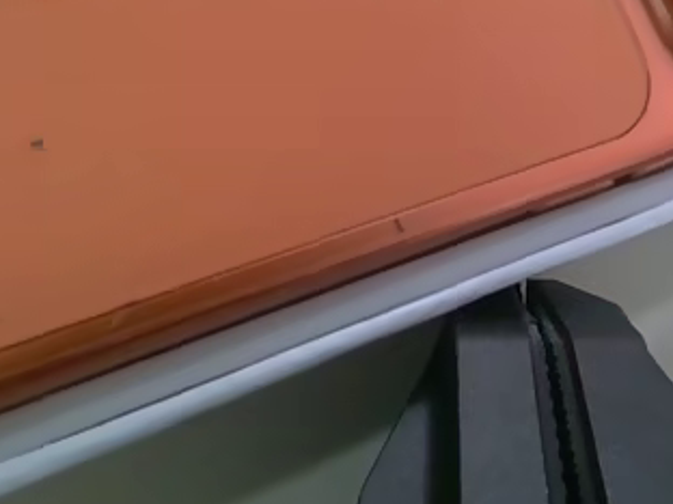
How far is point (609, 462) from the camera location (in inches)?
2.45

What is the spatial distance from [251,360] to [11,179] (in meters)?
0.03

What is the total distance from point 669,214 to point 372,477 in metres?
0.05

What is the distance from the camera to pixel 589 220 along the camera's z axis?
3.54 inches

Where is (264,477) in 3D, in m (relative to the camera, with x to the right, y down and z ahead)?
(-0.007, 0.024, 0.092)

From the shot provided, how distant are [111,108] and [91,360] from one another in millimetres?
22

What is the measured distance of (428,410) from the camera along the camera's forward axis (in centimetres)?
7.4

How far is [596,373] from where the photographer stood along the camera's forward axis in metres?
0.07

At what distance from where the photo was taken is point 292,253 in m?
0.08

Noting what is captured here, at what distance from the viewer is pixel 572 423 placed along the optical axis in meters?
0.07

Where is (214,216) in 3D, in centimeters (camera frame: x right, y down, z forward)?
(-1.1, -0.3, 7.7)

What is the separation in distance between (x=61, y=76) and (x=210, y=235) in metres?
0.02

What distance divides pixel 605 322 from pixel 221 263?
3.7cm

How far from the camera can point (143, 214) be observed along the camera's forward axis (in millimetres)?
76

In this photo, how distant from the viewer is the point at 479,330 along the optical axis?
0.08 metres

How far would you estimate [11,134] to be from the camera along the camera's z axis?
76 millimetres

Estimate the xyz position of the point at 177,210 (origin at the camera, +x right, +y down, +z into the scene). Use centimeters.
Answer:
(-1.4, -0.4, 7.7)
